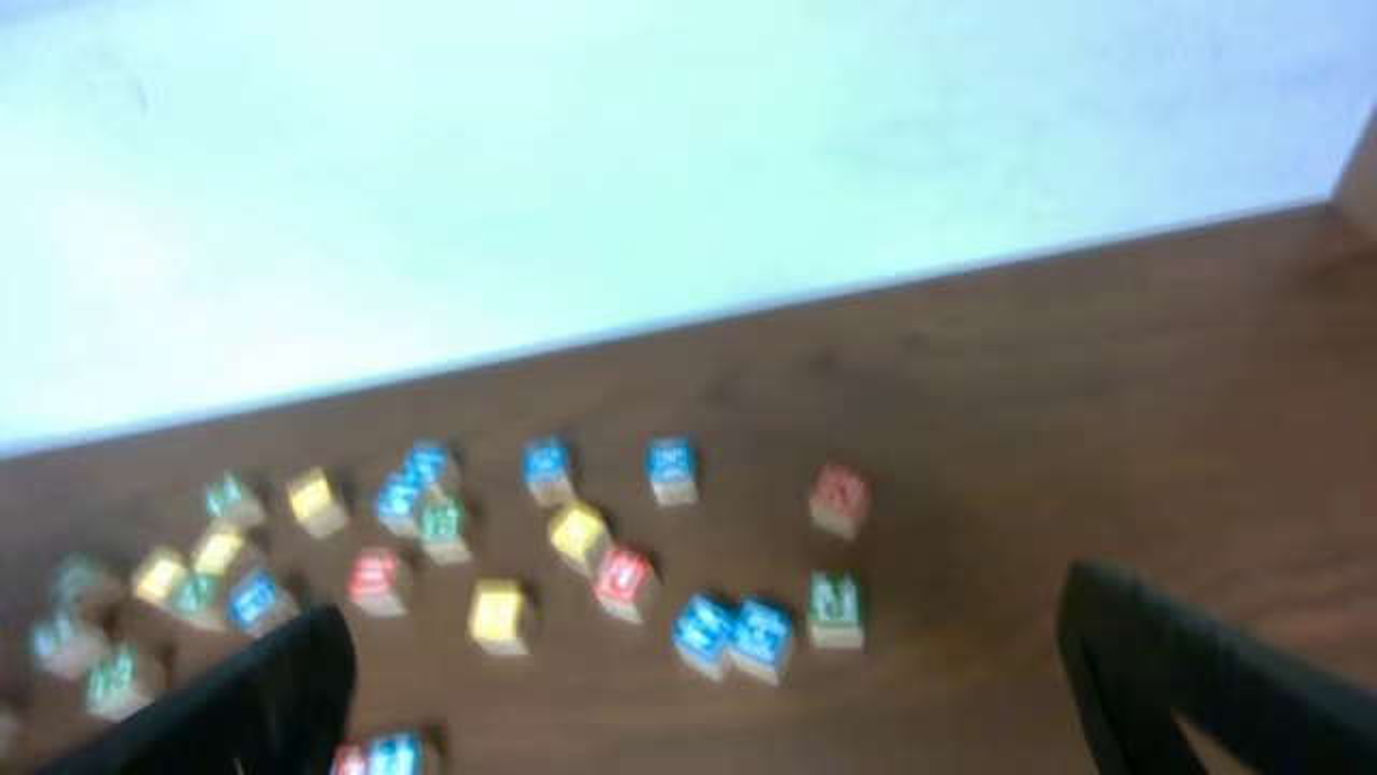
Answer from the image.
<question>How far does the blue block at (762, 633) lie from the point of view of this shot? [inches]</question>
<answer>16.3</answer>
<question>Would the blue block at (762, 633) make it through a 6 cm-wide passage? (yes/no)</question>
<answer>yes</answer>
